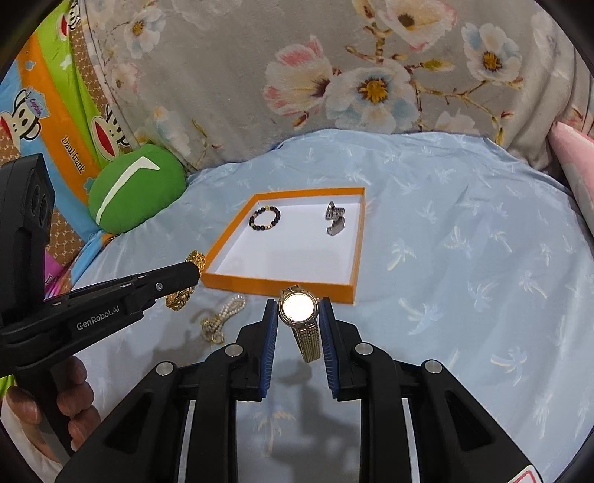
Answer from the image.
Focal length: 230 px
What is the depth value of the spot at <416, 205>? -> 13.3 inches.
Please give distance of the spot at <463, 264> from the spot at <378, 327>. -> 5.4 inches.
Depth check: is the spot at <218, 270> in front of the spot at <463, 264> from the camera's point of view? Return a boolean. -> False
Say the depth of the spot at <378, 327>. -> 8.3 inches.
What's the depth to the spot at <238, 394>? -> 2.4 inches.
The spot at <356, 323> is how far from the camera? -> 8.6 inches.
